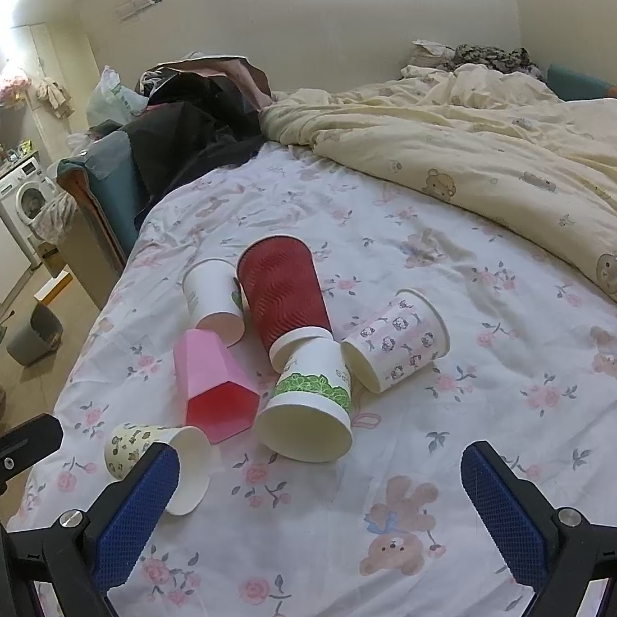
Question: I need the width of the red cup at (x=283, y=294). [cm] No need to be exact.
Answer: roughly 7 cm

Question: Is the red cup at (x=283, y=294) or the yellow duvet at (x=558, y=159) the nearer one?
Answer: The red cup is in front.

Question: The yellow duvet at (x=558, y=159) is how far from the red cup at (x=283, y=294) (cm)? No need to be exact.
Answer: approx 53 cm

